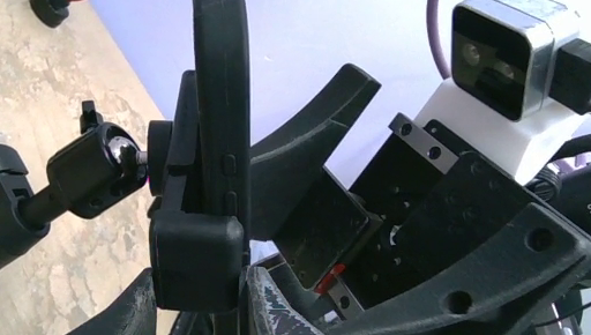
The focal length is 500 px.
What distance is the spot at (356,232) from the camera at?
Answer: ~23.3 centimeters
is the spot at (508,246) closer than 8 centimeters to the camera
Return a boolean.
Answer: false
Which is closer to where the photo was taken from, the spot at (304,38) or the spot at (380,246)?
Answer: the spot at (380,246)
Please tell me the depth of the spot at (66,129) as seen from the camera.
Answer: ~48.7 centimeters
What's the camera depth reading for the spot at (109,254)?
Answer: ~45.5 centimeters
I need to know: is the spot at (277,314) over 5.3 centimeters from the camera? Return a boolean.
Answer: true
